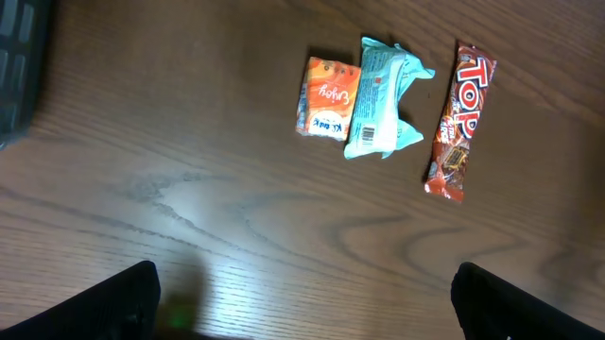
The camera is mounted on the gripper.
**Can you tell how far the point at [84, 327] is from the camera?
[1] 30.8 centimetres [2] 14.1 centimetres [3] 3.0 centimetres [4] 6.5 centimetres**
4

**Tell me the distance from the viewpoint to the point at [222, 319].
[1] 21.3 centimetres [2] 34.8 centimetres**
2

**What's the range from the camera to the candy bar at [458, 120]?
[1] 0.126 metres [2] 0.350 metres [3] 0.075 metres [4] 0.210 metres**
2

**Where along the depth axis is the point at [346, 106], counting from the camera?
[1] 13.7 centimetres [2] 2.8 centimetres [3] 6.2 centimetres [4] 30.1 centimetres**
4

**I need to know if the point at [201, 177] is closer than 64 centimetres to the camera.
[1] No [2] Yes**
2

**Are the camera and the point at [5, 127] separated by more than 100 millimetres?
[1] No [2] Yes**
2

